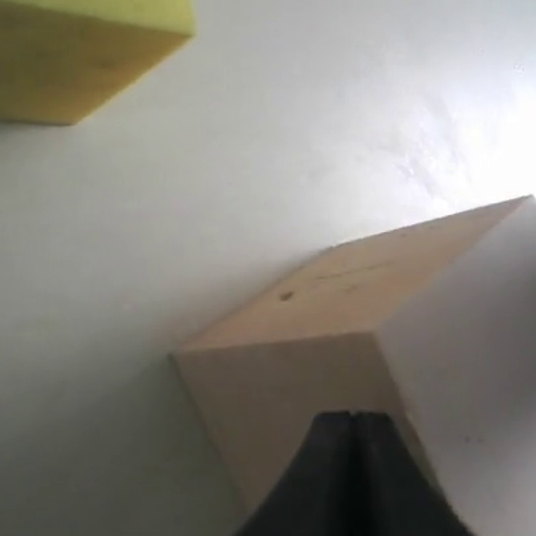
When the bright yellow cube seen at (11, 59) and the largest cube seen at (443, 324) are slid together sideways, which edge of the largest cube seen at (443, 324) makes contact, left or right?
=> left
If the camera image were flipped horizontally, on which side of the largest cube seen at (443, 324) would the bright yellow cube seen at (11, 59) appear, right or left?
=> right
If the image is read out row by row starting from the top, is the bright yellow cube seen at (11, 59) reached before the largest cube seen at (443, 324)?
=> yes
